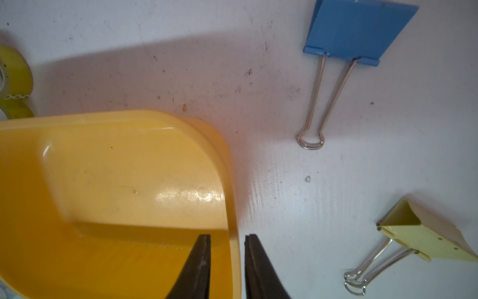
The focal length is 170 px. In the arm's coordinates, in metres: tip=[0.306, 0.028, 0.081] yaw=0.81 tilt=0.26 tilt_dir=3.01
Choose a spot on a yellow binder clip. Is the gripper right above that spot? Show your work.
Yellow binder clip: pixel (429, 237)
Where the gripper would land: (236, 230)
Offset right in the image ≈ 0.144 m
Offset up in the image ≈ -0.019 m
Image right, in the arm's axes = (cos(yaw), sin(yaw)) = (cos(0.81), sin(0.81)) = (0.689, 0.724)
Image up, in the arm's axes = (-sin(yaw), cos(yaw)) = (-0.724, 0.689)
Move = offset right · image right + offset up · image up = 0.144 · (0.689, 0.724) + (-0.019) · (-0.724, 0.689) = (0.113, 0.091) m
New position = tip + move = (0.306, 0.028) + (0.113, 0.091) = (0.419, 0.119) m
Distance to move = √(0.113² + 0.091²) = 0.145 m
Lined up (within 0.02 m)? 0.145 ≥ 0.02, so no
